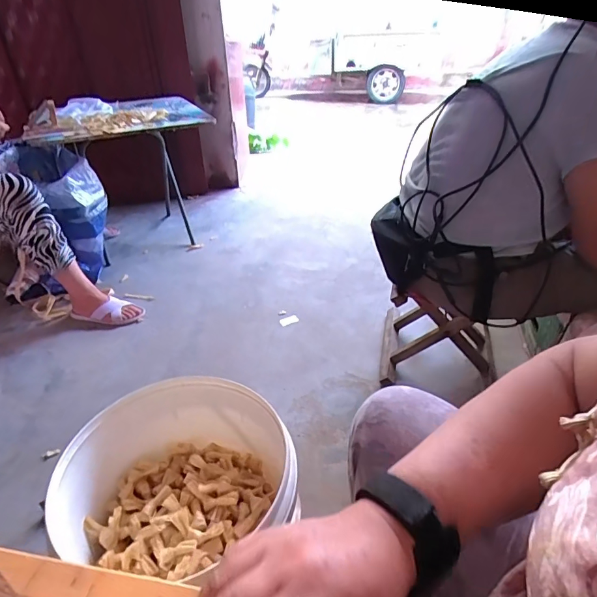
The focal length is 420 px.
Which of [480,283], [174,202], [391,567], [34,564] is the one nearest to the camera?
[391,567]

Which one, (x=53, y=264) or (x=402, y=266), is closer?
(x=402, y=266)

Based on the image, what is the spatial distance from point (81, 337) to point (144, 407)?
2.236 feet

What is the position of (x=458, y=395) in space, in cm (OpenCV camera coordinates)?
(39.8, 24.2, 104.3)

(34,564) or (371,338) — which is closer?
(34,564)

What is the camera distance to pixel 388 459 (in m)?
0.43

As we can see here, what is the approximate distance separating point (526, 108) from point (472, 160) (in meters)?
0.11

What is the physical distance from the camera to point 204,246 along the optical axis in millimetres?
1651

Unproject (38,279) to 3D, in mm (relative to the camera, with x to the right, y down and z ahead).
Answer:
(-829, -59, 1339)

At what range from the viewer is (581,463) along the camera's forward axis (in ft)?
0.78

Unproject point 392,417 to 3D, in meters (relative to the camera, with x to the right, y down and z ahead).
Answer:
(0.100, 0.128, 0.450)

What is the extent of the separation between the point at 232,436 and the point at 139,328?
2.164 feet

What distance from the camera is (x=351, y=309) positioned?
1315 mm

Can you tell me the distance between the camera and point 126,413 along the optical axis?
62.4 cm

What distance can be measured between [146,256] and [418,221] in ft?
3.68

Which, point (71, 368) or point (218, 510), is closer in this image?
point (218, 510)

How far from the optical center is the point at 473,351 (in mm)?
1023

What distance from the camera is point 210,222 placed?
1816 millimetres

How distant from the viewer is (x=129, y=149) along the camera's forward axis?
160.7 cm

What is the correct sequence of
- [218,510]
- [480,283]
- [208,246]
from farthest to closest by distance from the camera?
[208,246]
[480,283]
[218,510]

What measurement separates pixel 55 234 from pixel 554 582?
1.28 m

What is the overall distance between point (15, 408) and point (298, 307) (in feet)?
2.58

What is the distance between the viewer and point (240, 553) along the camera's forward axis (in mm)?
253
